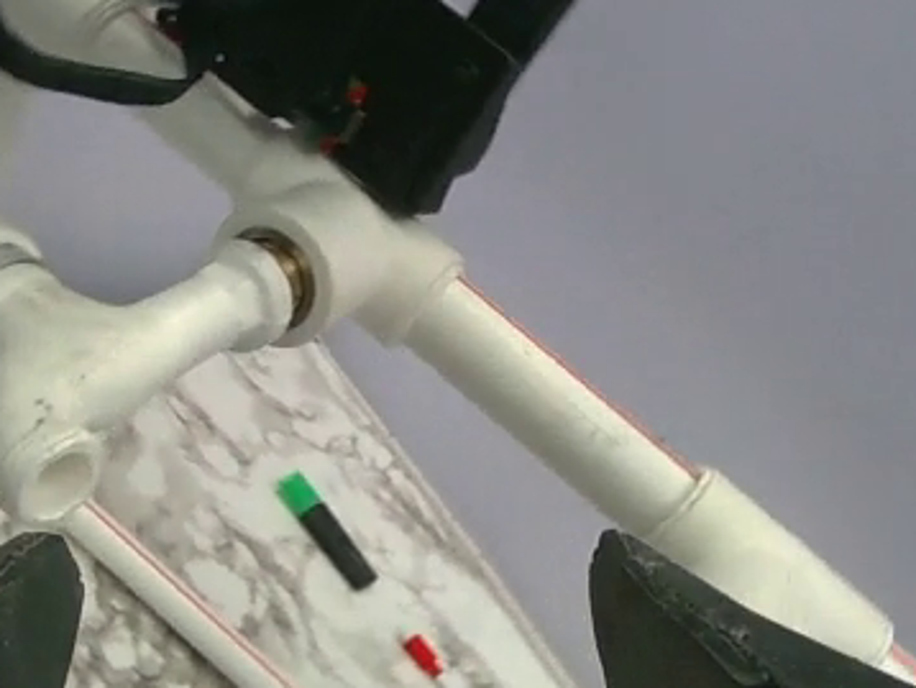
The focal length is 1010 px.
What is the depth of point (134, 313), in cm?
21.4
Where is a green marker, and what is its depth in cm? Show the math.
Location: (295, 489)
Edge pixels: (287, 479), (367, 585)
Span in the image = √((367 - 287)² + (585 - 479)²) = 133 px
Physical span ≈ 10.4 cm
Depth = focal length × physical span / span in the image = 1010 × 10.4 / 133 = 79.0 cm
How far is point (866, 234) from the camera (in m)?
0.636
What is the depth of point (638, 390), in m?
0.760
